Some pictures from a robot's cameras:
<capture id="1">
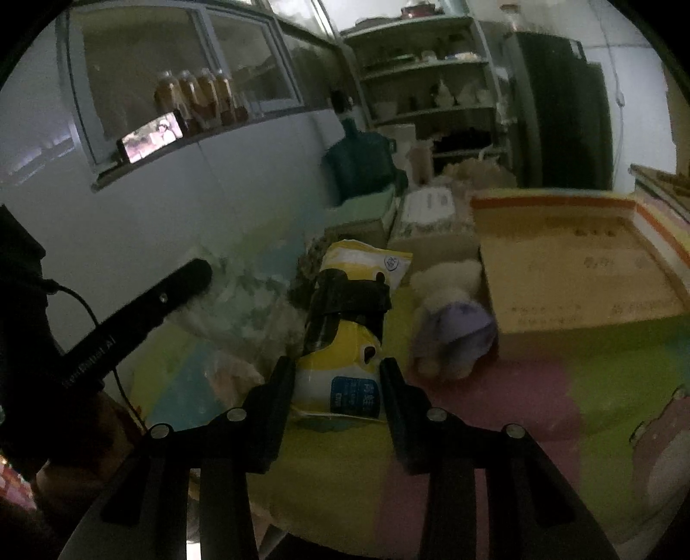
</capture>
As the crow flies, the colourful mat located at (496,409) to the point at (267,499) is 16 centimetres.
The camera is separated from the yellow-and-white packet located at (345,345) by 11 centimetres.
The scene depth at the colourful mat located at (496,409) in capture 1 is 14 centimetres.
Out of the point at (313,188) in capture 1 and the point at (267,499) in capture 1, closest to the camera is the point at (267,499) in capture 1.
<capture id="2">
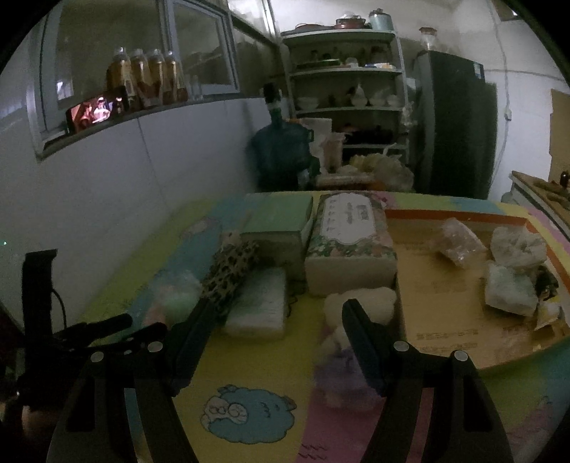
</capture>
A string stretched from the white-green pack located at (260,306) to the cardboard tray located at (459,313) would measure 20 centimetres.
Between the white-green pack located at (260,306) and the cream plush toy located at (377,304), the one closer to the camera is the cream plush toy.
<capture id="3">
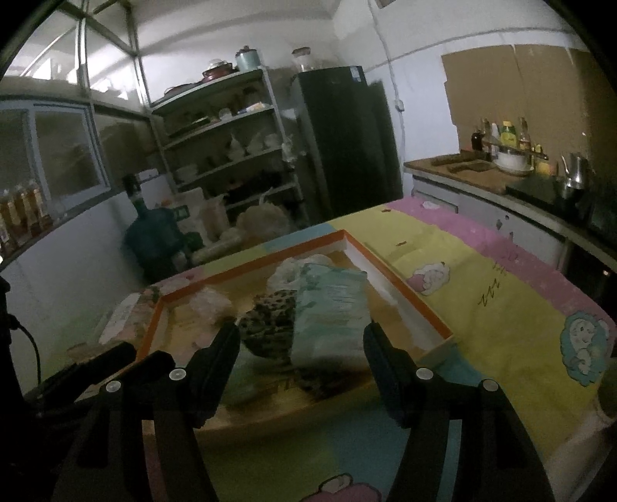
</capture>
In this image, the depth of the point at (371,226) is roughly 41 centimetres.
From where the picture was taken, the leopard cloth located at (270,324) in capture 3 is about 19 centimetres away.
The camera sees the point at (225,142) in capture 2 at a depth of 75 centimetres.
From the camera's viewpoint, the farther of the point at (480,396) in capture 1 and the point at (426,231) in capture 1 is the point at (426,231) in capture 1.
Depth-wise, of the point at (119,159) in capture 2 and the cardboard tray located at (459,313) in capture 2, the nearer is the cardboard tray located at (459,313) in capture 2.
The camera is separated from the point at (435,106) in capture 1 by 150 centimetres.
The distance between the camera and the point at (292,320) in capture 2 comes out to 21 centimetres.
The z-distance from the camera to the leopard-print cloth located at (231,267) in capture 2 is 19 centimetres.
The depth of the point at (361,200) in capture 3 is 195 centimetres.
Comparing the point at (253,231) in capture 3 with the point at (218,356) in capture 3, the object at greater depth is the point at (253,231) in capture 3.
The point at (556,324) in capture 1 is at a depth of 16 centimetres.
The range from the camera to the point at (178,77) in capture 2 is 45 centimetres.
